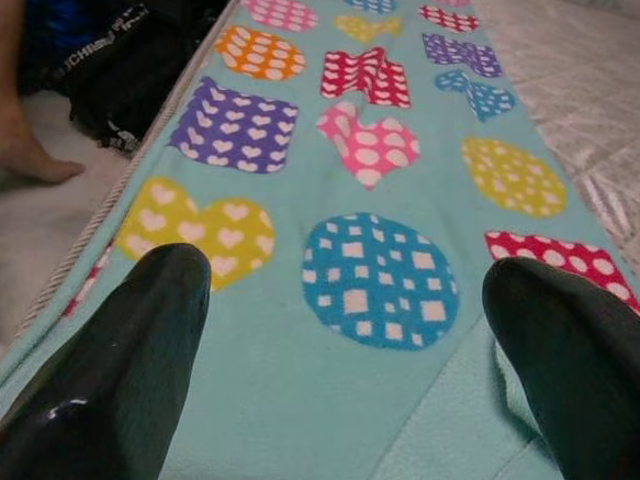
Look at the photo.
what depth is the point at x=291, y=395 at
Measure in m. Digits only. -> 0.27
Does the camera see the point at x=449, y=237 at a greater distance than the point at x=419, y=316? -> Yes
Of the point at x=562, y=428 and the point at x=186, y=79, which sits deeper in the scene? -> point at x=186, y=79
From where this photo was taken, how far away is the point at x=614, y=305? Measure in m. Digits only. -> 0.07
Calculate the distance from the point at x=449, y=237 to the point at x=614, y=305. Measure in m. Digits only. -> 0.34
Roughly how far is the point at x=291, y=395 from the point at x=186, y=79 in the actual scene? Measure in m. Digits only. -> 0.39
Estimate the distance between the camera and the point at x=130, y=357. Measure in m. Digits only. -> 0.06
